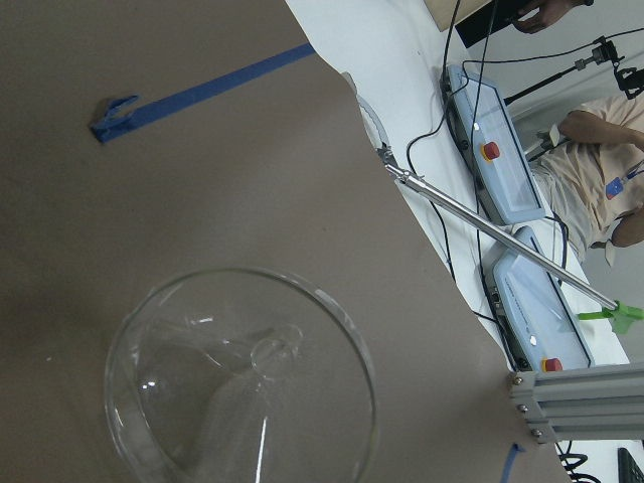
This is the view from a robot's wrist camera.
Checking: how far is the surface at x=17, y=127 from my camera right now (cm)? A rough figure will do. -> Approximately 21 centimeters.
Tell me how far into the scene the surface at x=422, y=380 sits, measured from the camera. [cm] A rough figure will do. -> It's 36 centimeters away.
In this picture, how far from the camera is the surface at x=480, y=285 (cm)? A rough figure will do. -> The depth is 70 centimeters.
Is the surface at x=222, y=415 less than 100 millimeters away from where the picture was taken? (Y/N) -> N
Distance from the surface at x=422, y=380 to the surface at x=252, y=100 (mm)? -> Best guess: 244 millimeters.
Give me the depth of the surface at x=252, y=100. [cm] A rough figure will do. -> It's 32 centimeters away.
